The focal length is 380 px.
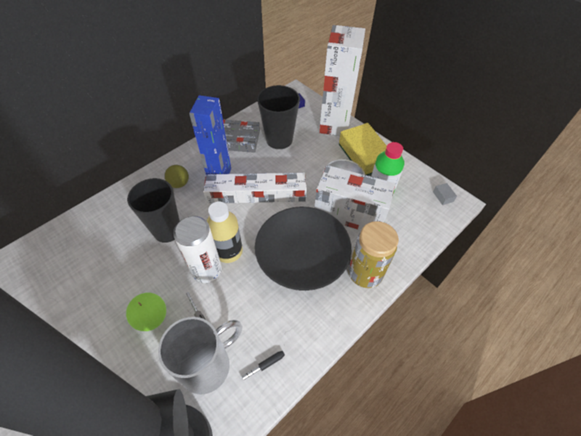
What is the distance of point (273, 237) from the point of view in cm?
69.1

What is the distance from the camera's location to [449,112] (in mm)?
1063

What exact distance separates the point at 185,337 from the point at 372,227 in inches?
12.63

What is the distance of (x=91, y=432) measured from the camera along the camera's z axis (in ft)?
0.831

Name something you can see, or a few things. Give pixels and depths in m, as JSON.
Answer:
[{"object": "bowl", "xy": [303, 248], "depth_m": 0.689}, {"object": "plug", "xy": [265, 364], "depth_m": 0.566}, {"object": "box", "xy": [340, 78], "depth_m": 0.739}, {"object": "cup", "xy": [152, 200], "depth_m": 0.676}]

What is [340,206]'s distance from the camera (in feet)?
2.223

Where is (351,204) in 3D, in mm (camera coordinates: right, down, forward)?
(107, -24, 664)

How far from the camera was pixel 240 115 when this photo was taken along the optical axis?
2.951ft

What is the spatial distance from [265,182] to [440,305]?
3.718 ft

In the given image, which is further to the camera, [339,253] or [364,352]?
[364,352]

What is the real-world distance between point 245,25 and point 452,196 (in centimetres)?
64.3

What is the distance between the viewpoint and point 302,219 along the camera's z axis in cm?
70.9

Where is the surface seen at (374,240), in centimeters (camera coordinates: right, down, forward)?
(12.5, 3.3, 56.0)

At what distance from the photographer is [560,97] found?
0.832 meters

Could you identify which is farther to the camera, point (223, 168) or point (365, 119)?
point (365, 119)

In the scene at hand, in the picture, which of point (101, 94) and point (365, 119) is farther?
point (365, 119)

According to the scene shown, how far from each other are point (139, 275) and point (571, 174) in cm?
217.7

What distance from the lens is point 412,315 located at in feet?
4.996
